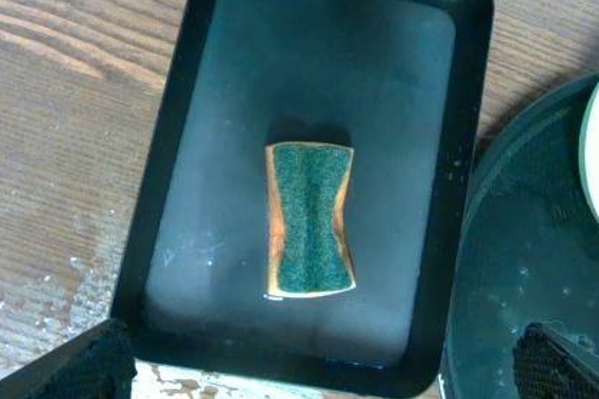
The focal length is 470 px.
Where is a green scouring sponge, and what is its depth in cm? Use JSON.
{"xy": [310, 216], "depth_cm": 27.7}
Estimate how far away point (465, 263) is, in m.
0.31
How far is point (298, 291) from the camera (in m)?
0.27
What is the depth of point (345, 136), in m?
0.31
